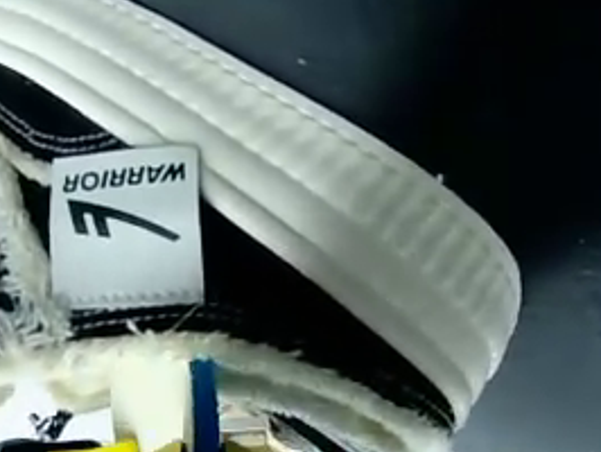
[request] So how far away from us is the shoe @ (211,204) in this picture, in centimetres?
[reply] 10.0
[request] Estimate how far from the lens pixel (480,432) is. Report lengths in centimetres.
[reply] 21.9
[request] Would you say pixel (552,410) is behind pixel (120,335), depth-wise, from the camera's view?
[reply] yes
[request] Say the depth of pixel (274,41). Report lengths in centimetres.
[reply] 10.0
